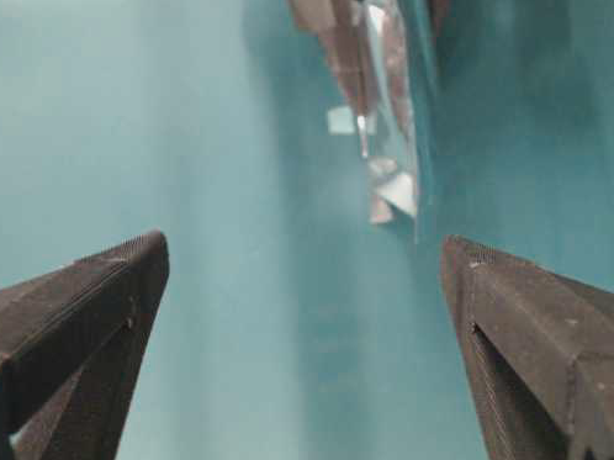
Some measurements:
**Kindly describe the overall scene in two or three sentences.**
Two dark gripper fingers with a woven-looking texture enter from the lower left and lower right corners, with an open gap between them. Beyond them is a smooth blue-green surface with soft reflections and shadows. A blurry brown and transparent item with shiny highlights extends down from the top edge, right of centre.

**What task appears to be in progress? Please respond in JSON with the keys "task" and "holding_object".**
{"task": "possibly approaching a shiny, wrapper-like item to pick it up", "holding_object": false}

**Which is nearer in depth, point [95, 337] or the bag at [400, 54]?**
Of point [95, 337] and the bag at [400, 54], the lower depth value goes to point [95, 337].

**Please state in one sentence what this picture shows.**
The picture shows two dark, textured gripper fingers above a blue-green surface, with a blurry, shiny brown and clear item that resembles a wrapper or plastic bag at the top.

